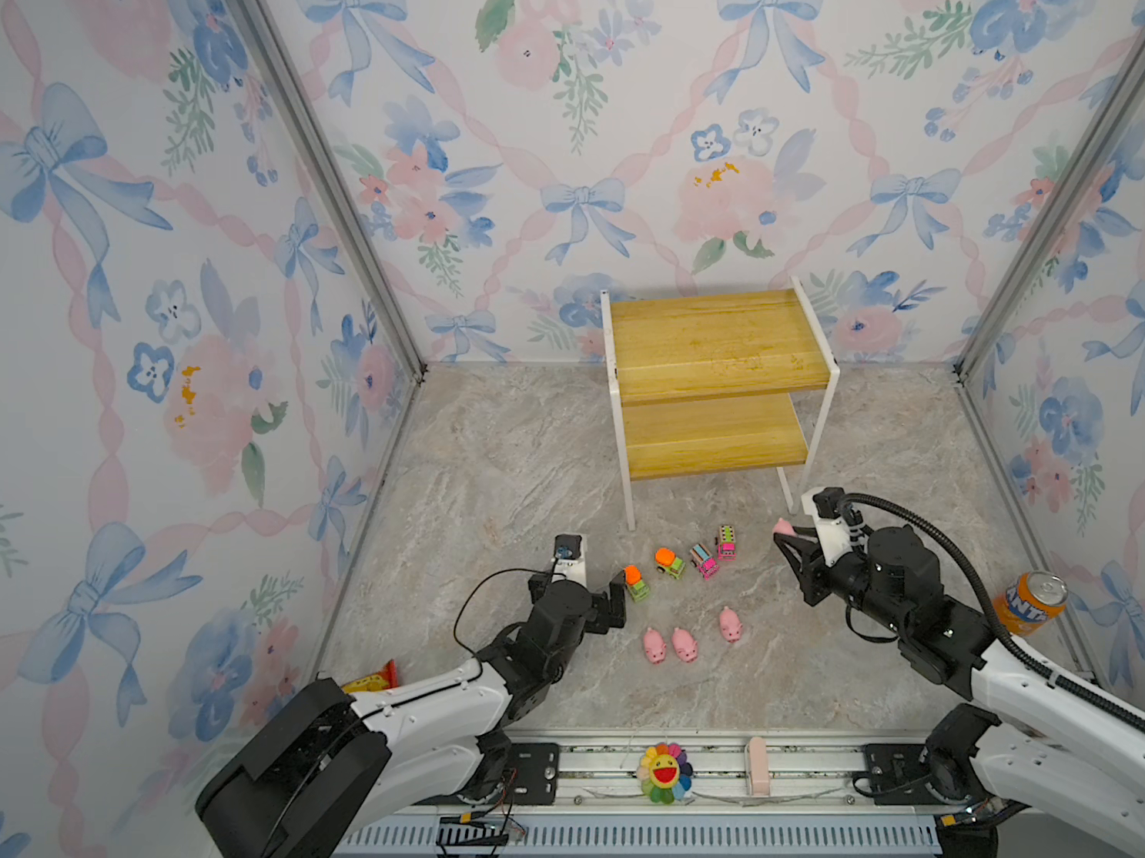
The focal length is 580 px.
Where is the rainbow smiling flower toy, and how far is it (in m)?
(665, 771), 0.754 m
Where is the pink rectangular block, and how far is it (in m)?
(761, 784), 0.732 m
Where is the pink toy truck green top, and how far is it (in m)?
(728, 546), 0.935 m
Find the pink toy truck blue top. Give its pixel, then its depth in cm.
(700, 555), 92.0 cm
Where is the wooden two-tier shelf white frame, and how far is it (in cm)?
(694, 374), 76.1 cm
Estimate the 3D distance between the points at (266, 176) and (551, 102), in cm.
41.3
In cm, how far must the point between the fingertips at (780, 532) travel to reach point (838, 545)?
11.4
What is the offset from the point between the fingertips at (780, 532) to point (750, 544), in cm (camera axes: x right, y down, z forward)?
-1.5, 5.0, 16.6
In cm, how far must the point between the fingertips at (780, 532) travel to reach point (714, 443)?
17.9
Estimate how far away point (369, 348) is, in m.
1.091
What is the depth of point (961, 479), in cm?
104.8
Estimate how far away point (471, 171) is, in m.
0.939
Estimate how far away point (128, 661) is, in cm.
58.3
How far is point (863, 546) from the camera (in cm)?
73.8
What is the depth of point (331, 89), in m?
0.834
